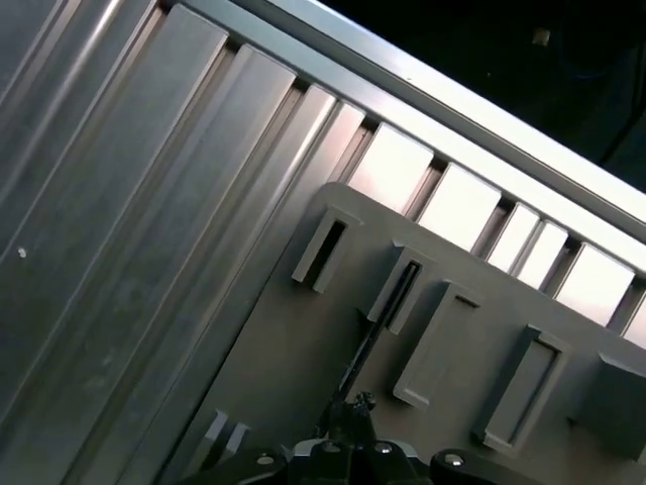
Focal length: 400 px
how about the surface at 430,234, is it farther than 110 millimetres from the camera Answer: yes
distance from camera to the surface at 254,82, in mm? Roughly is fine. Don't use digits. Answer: one hundred ninety-four millimetres
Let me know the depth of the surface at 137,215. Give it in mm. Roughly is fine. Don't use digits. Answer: one hundred ninety-two millimetres
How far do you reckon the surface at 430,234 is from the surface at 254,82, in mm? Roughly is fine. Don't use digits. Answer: one hundred thirteen millimetres
